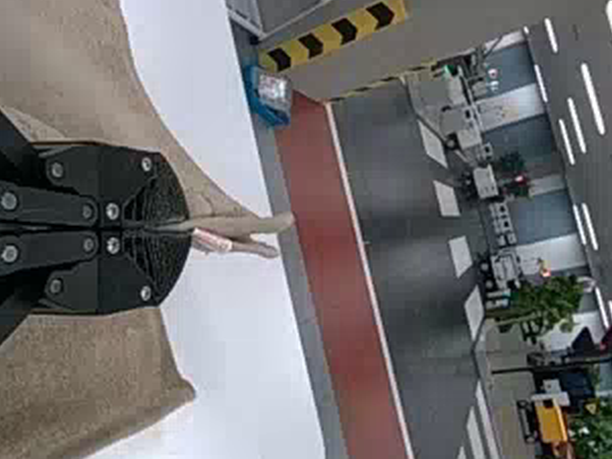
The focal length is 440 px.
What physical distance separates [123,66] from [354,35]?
203.2 centimetres

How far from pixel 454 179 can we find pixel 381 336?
632.3 centimetres

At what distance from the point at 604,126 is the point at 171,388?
8.622 metres

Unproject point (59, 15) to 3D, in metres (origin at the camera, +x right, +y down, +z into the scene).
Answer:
(-0.163, -0.143, 0.303)

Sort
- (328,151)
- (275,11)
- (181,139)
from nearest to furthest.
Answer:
(181,139) → (275,11) → (328,151)

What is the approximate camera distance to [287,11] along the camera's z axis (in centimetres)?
223.8

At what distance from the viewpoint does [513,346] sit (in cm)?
872.5

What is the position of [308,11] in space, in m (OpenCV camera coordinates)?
(0.013, -1.083, 2.172)

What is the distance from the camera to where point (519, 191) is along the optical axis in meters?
13.007

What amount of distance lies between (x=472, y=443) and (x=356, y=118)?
370.9 cm

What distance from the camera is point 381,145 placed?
4.537 m

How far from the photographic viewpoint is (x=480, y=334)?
686.3cm

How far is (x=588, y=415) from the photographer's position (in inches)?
407.06

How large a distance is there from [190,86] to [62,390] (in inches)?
11.20

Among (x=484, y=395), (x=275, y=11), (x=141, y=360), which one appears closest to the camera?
(x=141, y=360)

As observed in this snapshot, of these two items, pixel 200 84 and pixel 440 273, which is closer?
pixel 200 84

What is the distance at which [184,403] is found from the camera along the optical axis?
0.324 metres

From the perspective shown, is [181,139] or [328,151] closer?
[181,139]

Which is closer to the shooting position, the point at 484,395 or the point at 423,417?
the point at 423,417

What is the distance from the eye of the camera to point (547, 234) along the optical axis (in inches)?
506.01

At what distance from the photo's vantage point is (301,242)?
253.5 centimetres

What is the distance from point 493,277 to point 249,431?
9.663 m

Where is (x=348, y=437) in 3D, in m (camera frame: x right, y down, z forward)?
(0.247, 1.185, 2.499)
